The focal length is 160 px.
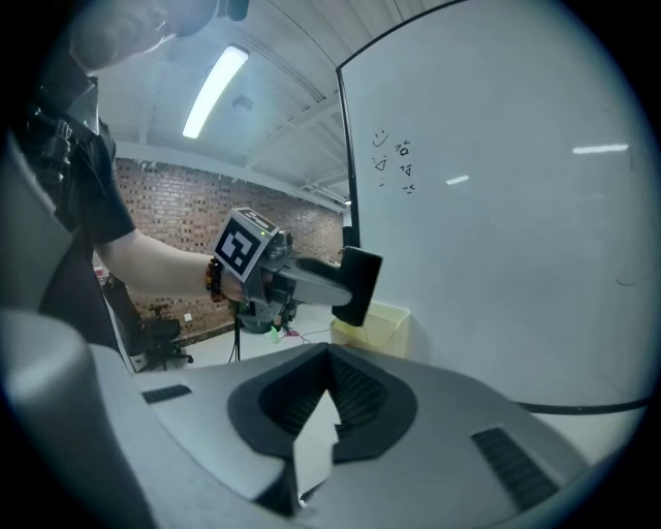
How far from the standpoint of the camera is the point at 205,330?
5.748 feet

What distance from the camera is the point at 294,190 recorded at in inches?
123.03

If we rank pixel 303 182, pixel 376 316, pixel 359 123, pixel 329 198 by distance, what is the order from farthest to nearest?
pixel 329 198 > pixel 303 182 > pixel 359 123 > pixel 376 316

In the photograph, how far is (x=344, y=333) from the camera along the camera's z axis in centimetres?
24.3

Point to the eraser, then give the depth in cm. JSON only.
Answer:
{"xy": [360, 286], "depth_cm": 19.3}

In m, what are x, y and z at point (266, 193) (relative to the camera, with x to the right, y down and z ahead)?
(-1.161, -1.286, 2.624)

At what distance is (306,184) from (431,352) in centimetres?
348.8

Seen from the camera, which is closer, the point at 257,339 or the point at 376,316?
the point at 376,316

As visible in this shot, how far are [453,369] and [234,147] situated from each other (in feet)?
9.730

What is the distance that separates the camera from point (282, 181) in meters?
2.860

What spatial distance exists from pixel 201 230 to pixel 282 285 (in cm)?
236.9

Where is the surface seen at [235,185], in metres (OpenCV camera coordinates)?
(-1.501, -1.246, 2.123)

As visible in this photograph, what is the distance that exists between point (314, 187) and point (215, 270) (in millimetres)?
3479

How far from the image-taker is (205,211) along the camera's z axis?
5.844ft

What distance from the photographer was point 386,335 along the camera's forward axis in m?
0.232

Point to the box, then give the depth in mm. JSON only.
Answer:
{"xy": [379, 330], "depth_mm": 248}

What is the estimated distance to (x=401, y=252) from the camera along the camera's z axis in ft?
0.869

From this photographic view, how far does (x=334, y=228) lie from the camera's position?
441.4 centimetres

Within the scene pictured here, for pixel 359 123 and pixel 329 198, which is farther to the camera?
pixel 329 198
